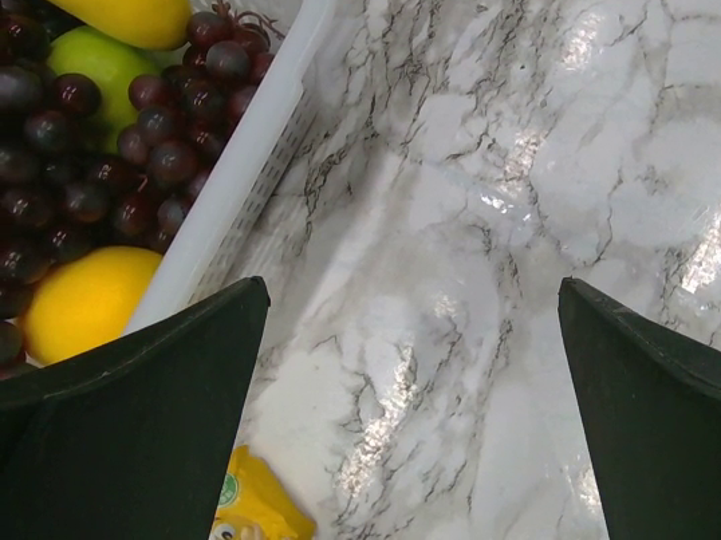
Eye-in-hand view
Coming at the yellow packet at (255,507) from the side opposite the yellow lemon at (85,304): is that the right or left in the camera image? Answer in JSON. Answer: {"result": "right"}
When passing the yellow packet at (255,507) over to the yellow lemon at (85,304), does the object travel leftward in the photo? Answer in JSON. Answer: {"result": "yes"}
